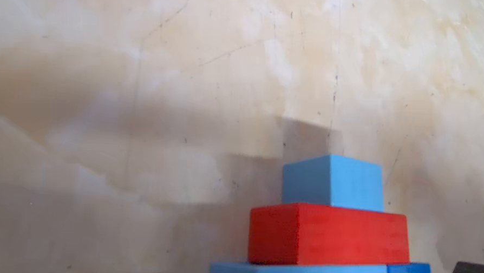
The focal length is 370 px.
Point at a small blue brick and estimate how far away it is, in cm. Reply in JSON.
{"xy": [339, 182], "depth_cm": 14.6}
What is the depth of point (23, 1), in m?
0.117
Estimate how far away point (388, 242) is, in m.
0.153
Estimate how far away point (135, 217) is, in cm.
12.2
